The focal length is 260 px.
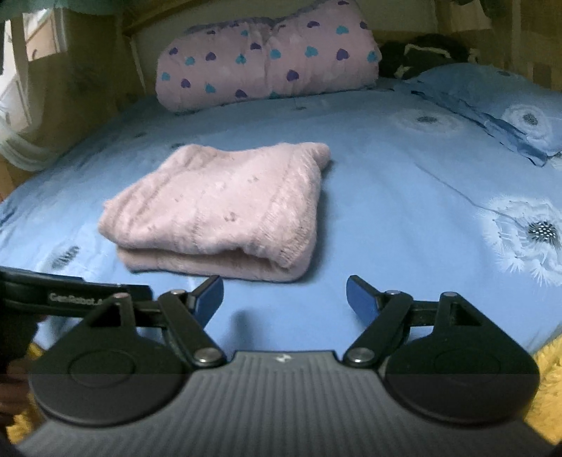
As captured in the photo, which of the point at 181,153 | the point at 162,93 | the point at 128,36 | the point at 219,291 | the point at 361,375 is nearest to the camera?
the point at 361,375

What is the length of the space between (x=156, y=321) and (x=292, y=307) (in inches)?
4.55

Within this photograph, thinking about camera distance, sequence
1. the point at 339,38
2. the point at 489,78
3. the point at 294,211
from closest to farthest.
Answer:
1. the point at 294,211
2. the point at 489,78
3. the point at 339,38

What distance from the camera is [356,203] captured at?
274 mm

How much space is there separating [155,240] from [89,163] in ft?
2.562

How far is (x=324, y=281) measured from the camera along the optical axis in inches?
7.69

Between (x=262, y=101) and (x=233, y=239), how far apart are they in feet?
2.593

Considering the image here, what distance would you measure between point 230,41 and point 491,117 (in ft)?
2.825

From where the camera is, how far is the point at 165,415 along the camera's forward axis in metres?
0.035

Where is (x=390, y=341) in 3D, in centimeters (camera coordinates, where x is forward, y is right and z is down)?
(6.2, 2.9, 3.4)

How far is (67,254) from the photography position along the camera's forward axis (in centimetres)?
27.9

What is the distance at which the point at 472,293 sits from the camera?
15.3 centimetres

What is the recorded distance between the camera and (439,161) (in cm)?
32.5

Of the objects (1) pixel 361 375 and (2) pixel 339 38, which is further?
(2) pixel 339 38

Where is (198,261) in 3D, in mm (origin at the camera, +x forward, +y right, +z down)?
(208, -72, 35)

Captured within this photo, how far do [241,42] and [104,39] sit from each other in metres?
0.978

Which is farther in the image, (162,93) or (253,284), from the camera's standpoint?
(162,93)

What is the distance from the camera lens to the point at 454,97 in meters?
0.549

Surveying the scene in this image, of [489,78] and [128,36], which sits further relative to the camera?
[128,36]

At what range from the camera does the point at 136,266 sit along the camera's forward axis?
0.224 metres

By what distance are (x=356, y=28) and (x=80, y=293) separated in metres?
0.943

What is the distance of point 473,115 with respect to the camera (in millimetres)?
444

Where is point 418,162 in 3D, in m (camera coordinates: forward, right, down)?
(0.329, 0.186, -0.080)
